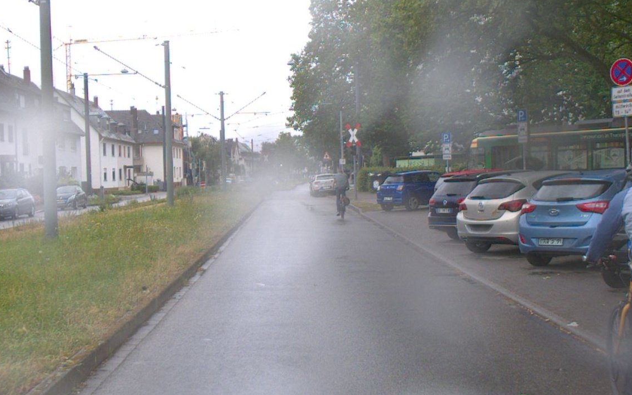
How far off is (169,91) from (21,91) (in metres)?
39.0

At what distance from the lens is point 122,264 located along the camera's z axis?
13.3m

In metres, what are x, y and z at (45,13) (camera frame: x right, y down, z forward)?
(-5.88, -3.82, 19.23)

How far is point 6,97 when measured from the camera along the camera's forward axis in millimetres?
70363

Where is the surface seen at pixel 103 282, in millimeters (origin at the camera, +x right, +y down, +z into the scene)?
(-2551, 976, 10716)

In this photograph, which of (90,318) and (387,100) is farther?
(387,100)

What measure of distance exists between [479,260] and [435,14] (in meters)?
14.1

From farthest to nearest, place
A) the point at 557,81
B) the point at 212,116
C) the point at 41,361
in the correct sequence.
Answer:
the point at 212,116, the point at 557,81, the point at 41,361

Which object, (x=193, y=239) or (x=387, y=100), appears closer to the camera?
(x=193, y=239)

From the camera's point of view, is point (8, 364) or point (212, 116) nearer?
point (8, 364)

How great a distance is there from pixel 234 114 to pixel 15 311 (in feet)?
178

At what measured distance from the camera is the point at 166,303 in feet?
36.5

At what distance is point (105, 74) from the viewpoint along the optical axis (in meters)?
37.7

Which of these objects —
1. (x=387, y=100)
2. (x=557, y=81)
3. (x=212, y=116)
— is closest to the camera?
(x=557, y=81)

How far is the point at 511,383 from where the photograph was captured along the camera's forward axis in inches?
279

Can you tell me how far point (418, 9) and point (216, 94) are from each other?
34118 millimetres

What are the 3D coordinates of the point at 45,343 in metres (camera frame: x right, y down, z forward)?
(-2.25, 1.16, 7.42)

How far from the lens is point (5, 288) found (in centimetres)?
961

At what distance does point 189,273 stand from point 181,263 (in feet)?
2.23

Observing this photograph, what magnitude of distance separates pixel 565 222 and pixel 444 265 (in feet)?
8.58

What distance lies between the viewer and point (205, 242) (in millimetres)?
18855

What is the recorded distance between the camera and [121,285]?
1122 cm

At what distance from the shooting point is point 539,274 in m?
13.8
